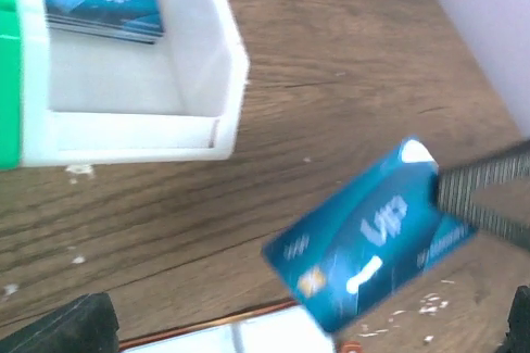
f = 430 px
Sliding the camera sideways to get the blue credit card @ (379,234) out of the shot quickest, which way should it move, right or left?

left

With 12 o'clock as straight ahead, which is closer to the direction of the blue credit card @ (379,234) for a viewer at the camera looking where it looks: 9 o'clock or 3 o'clock?

3 o'clock

